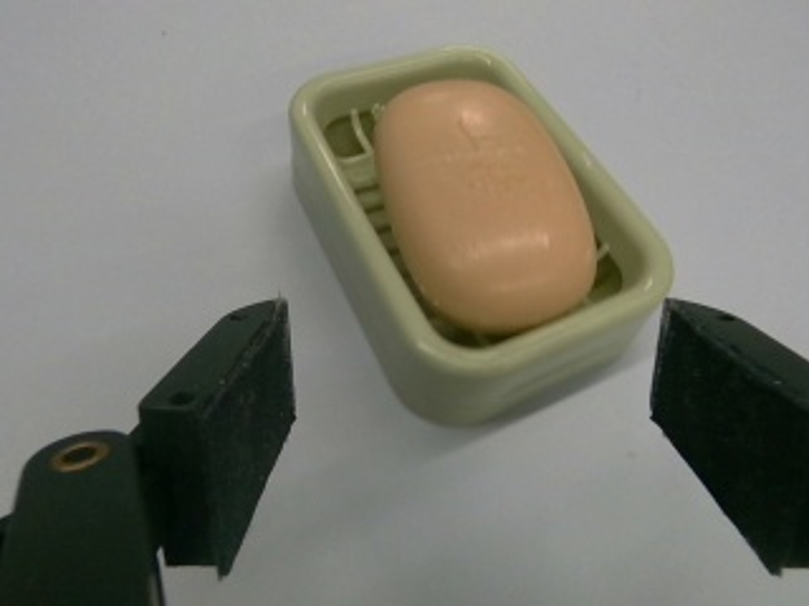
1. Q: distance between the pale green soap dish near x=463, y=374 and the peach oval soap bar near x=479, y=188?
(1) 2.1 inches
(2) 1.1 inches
1
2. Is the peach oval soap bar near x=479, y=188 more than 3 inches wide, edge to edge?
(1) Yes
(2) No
2
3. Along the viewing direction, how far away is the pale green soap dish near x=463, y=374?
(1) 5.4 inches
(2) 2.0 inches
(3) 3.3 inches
1
